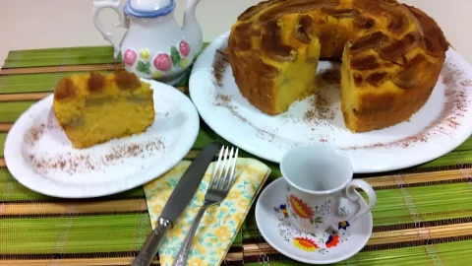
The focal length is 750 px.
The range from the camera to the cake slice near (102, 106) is 69.9 centimetres.
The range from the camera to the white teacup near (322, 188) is 62.0 centimetres.
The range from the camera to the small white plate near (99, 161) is 69.5 centimetres.
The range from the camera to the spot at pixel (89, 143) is 71.2 centimetres.
